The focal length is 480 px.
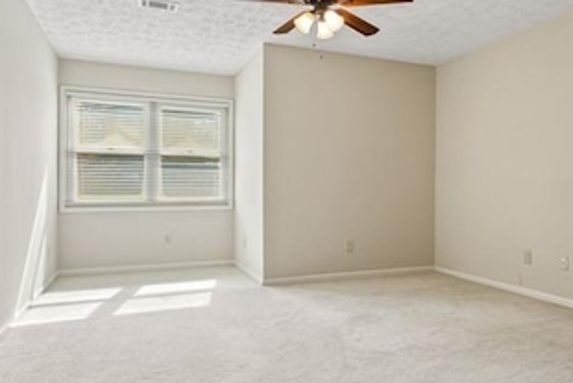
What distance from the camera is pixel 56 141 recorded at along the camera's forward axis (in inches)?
234

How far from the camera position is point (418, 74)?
5.70 meters

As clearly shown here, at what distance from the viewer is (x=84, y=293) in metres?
5.02

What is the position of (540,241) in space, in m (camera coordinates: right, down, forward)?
(2.37, 0.46, 4.13)

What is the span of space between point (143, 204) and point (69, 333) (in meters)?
2.92

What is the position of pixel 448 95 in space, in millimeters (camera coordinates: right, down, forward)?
(1979, -1158, 5536)

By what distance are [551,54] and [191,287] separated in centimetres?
417

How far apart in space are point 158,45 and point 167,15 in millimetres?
992

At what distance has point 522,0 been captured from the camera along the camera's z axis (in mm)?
3634

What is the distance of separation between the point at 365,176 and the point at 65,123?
11.8ft

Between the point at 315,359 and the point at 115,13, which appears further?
the point at 115,13

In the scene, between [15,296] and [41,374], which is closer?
[41,374]

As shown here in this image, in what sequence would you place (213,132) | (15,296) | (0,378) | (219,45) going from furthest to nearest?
1. (213,132)
2. (219,45)
3. (15,296)
4. (0,378)

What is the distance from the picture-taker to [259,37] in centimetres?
493

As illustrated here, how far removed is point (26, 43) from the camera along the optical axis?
14.0 ft

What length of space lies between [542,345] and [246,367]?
1866 millimetres

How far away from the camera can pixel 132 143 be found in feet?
21.1

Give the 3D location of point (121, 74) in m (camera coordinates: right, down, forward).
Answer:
(-1.95, -1.43, 6.29)

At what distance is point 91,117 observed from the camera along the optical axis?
630 centimetres

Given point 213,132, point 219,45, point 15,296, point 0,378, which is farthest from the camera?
point 213,132

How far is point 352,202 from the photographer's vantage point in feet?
18.0

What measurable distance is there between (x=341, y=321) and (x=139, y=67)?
4275 mm

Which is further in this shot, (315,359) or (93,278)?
(93,278)
